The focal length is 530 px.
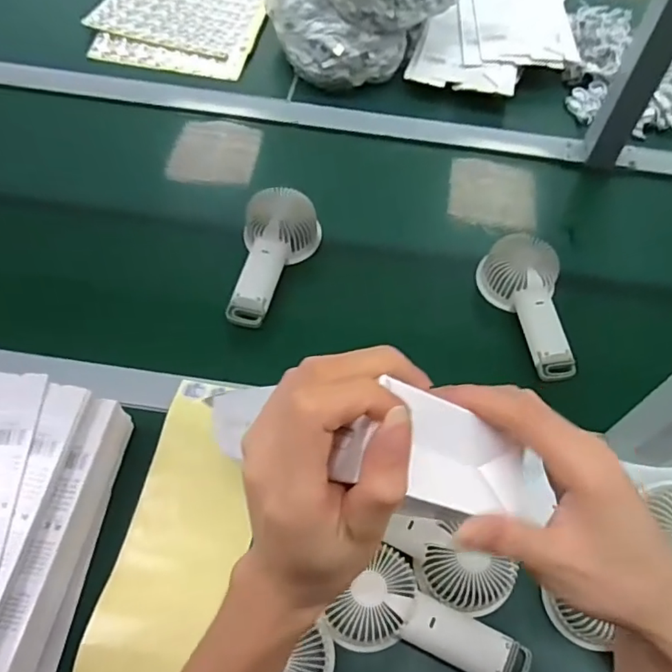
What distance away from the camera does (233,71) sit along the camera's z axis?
0.826 m

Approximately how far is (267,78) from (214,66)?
81 mm

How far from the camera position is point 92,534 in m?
0.441

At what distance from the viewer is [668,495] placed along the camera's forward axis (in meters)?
0.425

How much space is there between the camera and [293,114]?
781 mm

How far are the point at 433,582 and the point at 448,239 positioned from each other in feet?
1.380

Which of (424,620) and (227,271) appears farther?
(227,271)

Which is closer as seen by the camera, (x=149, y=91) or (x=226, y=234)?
(x=226, y=234)

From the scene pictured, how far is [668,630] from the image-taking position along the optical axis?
218 millimetres

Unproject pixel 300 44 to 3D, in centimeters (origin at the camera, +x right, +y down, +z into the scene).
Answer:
(-4.3, -36.4, 77.7)

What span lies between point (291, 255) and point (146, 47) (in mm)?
415

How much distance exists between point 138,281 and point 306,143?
0.298 metres

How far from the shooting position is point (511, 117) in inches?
31.07

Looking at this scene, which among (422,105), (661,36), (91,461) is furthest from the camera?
(422,105)

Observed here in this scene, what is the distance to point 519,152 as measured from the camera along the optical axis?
29.44 inches

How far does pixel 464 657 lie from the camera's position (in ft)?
1.228

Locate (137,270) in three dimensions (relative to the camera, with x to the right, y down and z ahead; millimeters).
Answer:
(-213, -61, 605)

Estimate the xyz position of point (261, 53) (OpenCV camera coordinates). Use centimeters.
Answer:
(-10.0, -37.6, 83.0)

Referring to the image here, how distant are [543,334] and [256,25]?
2.118 feet

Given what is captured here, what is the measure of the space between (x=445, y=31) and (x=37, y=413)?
75.6 cm

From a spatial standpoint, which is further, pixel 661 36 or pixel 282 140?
pixel 282 140

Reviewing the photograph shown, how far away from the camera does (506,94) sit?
2.532 feet

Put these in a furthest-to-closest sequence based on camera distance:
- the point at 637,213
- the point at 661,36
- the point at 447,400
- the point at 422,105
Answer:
the point at 422,105 > the point at 637,213 > the point at 661,36 > the point at 447,400
